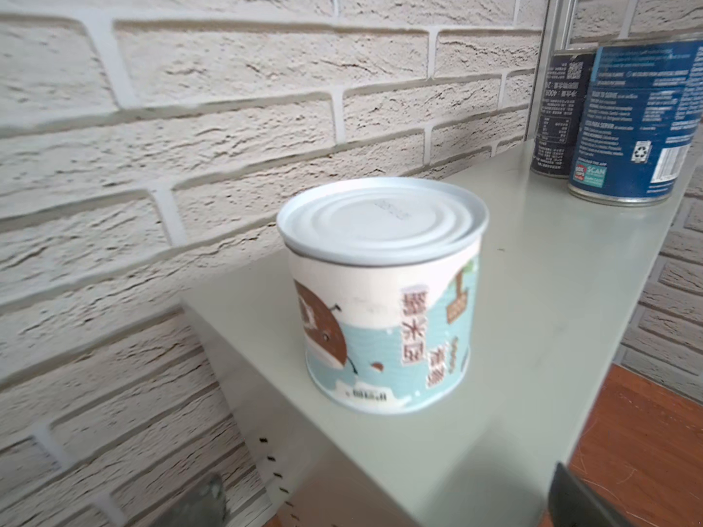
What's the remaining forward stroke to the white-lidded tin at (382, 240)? 4.0 centimetres.
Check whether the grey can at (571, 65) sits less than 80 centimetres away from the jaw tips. Yes.
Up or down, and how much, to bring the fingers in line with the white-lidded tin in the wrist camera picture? 5.6 centimetres up.
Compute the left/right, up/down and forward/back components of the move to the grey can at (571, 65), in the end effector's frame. 17.8 centimetres right, 13.3 centimetres up, 30.9 centimetres forward.
